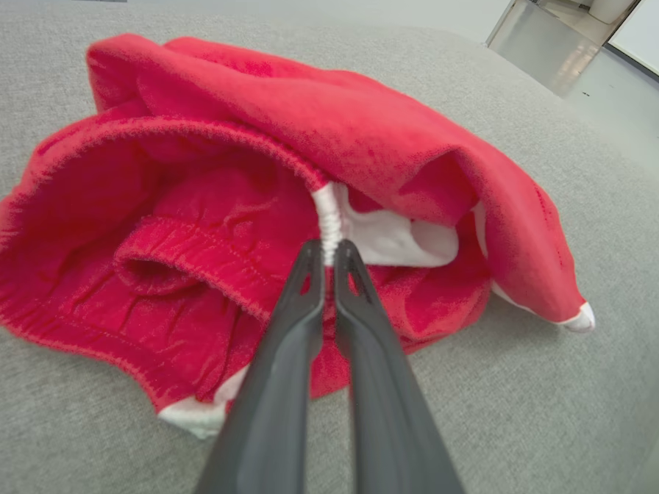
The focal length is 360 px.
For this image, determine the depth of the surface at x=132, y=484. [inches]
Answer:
The depth is 4.0 inches.
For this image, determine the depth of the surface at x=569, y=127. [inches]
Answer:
The depth is 16.4 inches.
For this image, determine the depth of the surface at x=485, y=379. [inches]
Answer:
The depth is 6.7 inches.
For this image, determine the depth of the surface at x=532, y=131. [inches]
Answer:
The depth is 14.1 inches.
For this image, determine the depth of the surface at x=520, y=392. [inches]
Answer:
The depth is 6.9 inches.
